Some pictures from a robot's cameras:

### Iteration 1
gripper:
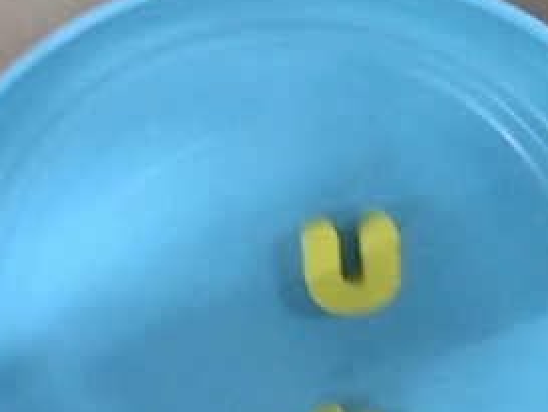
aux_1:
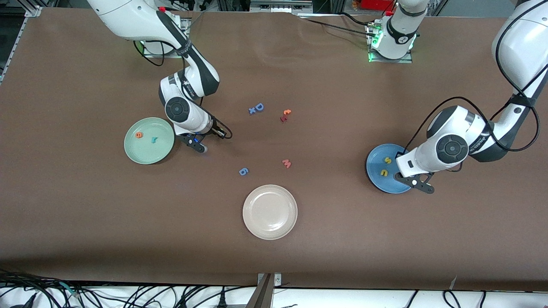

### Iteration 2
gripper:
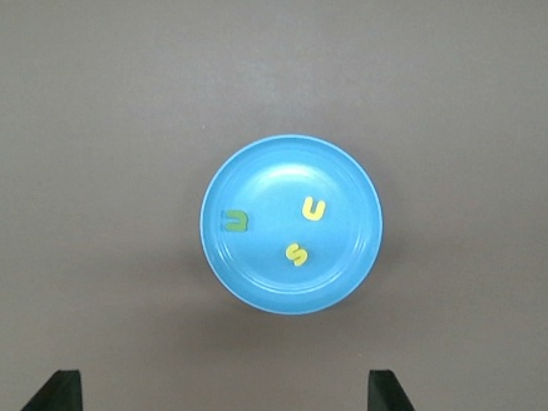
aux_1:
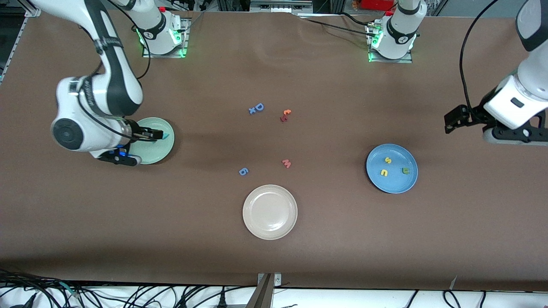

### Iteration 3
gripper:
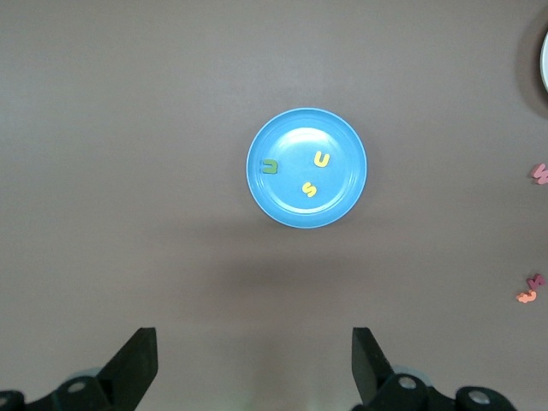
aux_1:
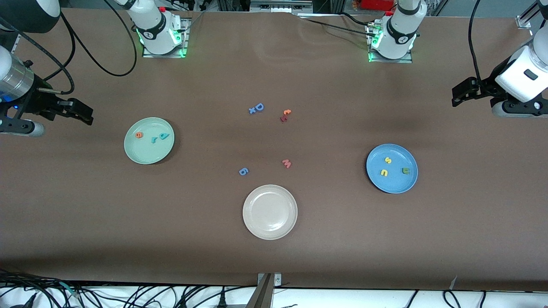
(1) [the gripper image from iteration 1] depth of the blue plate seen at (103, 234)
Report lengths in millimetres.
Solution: approximately 196 mm
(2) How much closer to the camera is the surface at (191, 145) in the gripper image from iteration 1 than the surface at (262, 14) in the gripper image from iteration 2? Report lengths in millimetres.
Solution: 337 mm
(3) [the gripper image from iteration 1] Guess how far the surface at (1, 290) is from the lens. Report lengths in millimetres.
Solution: approximately 194 mm
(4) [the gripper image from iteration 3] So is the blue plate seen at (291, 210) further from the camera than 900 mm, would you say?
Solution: nope
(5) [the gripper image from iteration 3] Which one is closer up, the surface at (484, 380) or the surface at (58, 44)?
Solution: the surface at (58, 44)
